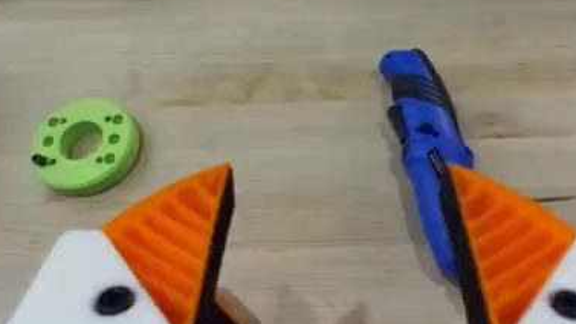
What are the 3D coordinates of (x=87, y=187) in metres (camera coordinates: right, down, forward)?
(-0.164, 0.020, 0.475)

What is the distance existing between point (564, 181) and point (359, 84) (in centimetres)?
19.2

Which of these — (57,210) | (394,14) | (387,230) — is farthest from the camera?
(394,14)

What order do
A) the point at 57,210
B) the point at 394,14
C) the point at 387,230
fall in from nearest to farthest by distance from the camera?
the point at 387,230 → the point at 57,210 → the point at 394,14

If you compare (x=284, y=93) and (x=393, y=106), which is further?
(x=284, y=93)

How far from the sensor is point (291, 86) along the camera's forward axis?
1.686 feet

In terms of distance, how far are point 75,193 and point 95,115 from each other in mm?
70

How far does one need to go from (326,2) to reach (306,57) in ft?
0.23

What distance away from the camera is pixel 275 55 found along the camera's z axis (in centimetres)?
53.1

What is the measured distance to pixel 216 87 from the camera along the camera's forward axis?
1.717 ft

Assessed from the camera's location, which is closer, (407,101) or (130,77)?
(407,101)

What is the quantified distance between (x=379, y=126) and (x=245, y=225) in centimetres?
14.3

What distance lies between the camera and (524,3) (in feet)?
1.71

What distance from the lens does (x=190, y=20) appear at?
564 mm

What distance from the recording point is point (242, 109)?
0.51 meters

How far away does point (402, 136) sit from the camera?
1.466 feet

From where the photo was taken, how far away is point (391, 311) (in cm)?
41.5

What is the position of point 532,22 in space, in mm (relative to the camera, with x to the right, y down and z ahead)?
(232, -133, 512)

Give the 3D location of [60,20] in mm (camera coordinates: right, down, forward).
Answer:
(-231, -145, 584)

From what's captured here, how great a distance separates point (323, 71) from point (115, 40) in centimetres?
21.1

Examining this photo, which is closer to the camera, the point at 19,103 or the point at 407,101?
the point at 407,101

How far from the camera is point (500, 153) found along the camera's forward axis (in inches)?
18.00

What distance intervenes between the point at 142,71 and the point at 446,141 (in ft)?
0.97
